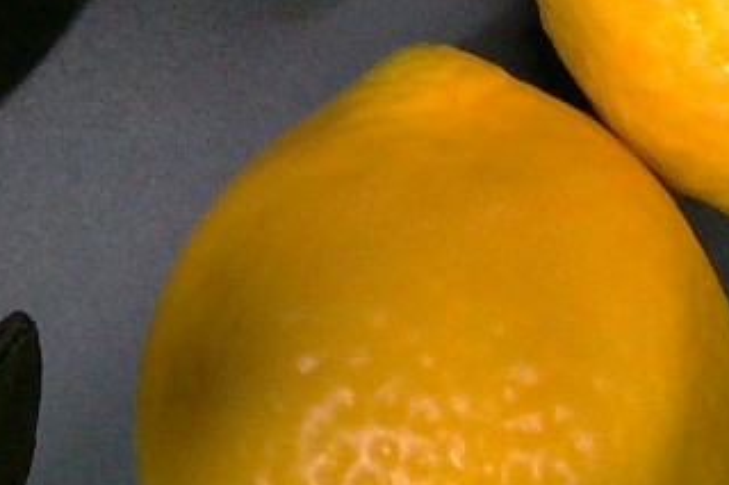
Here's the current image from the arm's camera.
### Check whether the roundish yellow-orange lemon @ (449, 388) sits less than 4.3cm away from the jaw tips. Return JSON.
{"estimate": true}

